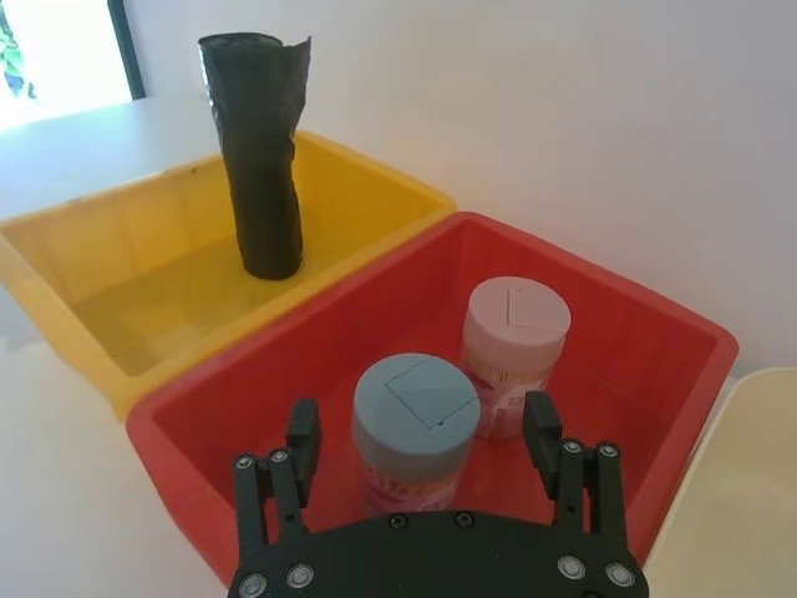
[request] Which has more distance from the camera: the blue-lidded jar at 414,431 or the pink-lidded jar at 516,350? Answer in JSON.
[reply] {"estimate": "pink-lidded jar"}
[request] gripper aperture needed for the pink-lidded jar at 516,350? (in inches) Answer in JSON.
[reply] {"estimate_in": 1.7}
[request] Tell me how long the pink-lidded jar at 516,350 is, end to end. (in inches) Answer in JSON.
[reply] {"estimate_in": 3.3}
